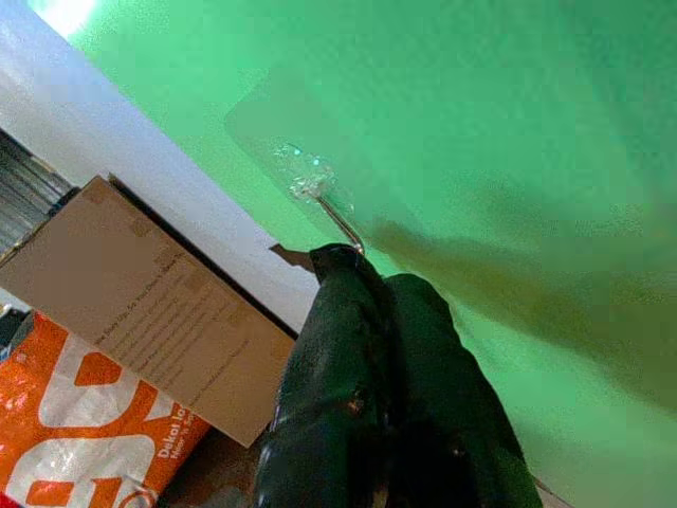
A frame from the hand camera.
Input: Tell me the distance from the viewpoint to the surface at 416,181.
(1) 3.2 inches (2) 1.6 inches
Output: 1
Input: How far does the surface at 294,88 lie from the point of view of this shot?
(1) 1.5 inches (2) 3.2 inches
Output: 2
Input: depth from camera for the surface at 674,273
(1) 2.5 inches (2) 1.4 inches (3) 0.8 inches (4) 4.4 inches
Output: 1
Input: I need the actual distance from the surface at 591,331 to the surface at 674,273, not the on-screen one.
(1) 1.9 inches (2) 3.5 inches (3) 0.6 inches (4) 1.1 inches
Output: 4
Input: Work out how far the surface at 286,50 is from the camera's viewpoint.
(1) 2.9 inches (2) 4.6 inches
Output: 1
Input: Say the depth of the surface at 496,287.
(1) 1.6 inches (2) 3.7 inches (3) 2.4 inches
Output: 2
